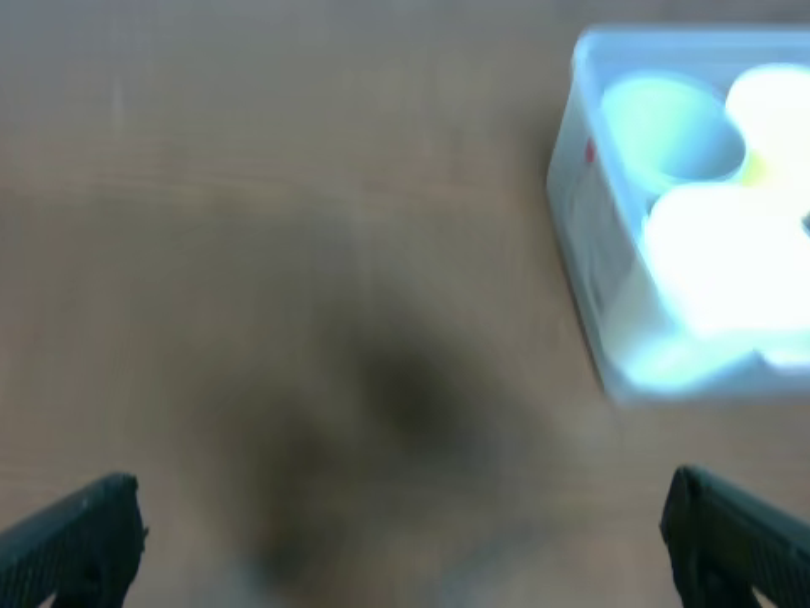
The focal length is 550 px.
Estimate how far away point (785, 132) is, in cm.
30.0
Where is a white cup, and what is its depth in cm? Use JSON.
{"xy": [728, 284], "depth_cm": 22.0}
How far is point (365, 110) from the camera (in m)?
0.399
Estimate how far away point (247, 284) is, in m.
0.318
